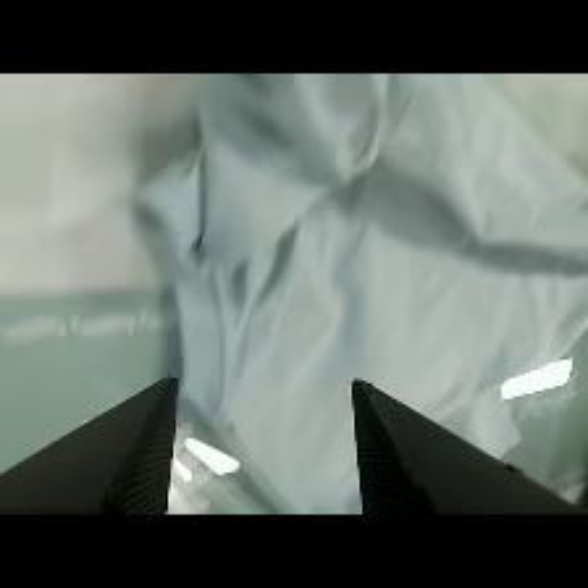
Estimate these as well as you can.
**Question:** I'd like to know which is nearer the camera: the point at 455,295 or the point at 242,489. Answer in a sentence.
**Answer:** Looking at the point at 455,295 and the point at 242,489, the camera sits closer to the point at 242,489.

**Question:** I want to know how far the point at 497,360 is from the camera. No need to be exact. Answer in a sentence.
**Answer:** The z-distance from the camera to the point at 497,360 is 530 mm.

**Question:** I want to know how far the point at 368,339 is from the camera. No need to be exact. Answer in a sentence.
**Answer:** Measured from the camera, the point at 368,339 is 423 mm away.

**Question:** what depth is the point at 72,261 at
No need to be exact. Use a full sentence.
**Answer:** The distance from the camera to the point at 72,261 comes out to 285 mm.

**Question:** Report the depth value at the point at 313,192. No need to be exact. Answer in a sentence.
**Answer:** The camera sees the point at 313,192 at a depth of 360 mm.

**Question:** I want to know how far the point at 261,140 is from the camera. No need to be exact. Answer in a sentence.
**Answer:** In this image, the depth of the point at 261,140 is roughly 330 mm.

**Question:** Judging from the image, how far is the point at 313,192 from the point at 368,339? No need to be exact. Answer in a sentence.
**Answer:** Between the point at 313,192 and the point at 368,339, the distance is 115 mm.

